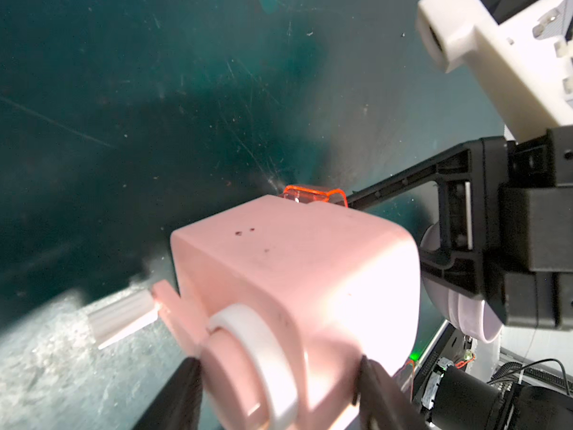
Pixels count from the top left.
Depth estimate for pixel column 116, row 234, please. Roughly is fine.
In this image, the depth of pixel column 116, row 234 is roughly 116 millimetres.

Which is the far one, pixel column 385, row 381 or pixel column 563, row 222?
Out of pixel column 385, row 381 and pixel column 563, row 222, the one further from the camera is pixel column 563, row 222.

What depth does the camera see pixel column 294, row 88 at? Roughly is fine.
Pixel column 294, row 88 has a depth from the camera of 161 millimetres.

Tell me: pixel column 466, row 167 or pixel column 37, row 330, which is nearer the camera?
Comparing how far pixel column 466, row 167 and pixel column 37, row 330 are from the camera, the nearer is pixel column 37, row 330.

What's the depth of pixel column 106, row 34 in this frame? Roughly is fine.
Pixel column 106, row 34 sits 102 millimetres from the camera.

